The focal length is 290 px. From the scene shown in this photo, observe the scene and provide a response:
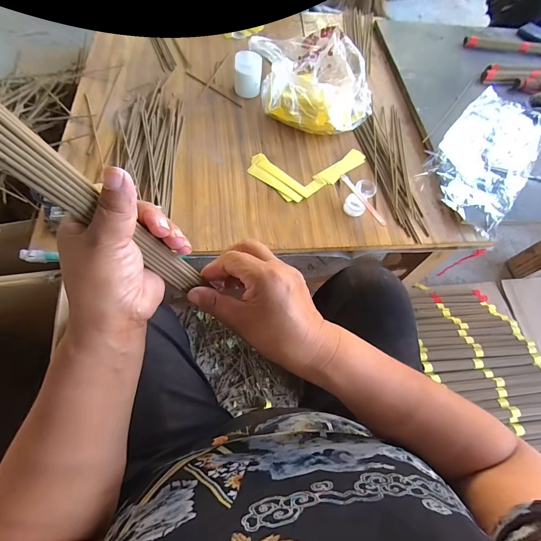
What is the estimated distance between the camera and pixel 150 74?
633 millimetres

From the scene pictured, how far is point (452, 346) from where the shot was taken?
0.757 m

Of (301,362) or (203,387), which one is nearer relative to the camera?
(301,362)

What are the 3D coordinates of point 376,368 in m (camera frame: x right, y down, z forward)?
(0.085, 0.078, 0.234)

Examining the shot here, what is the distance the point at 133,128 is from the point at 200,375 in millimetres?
458

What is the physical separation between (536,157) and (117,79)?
2.890 feet

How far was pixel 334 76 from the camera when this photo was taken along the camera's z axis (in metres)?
0.587

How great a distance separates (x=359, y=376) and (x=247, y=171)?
0.426 m

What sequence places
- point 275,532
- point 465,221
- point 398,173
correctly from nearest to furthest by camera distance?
1. point 275,532
2. point 465,221
3. point 398,173

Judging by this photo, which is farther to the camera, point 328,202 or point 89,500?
point 328,202

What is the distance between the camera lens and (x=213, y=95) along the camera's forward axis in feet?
2.050

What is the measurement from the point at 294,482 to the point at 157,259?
0.182 m

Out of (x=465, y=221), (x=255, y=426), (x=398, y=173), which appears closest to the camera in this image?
(x=255, y=426)

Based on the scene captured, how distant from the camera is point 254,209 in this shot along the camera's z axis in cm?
50.5

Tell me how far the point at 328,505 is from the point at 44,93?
0.854 meters

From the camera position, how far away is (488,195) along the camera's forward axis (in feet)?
1.774

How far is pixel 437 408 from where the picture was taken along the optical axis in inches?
9.02

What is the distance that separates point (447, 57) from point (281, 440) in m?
1.012

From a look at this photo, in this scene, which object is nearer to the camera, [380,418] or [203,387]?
[380,418]

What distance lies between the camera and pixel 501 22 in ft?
3.636

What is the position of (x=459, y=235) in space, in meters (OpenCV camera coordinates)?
(0.337, -0.063, 0.522)

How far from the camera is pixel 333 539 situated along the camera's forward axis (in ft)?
0.490

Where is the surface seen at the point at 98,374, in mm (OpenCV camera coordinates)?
(-121, 73, 206)
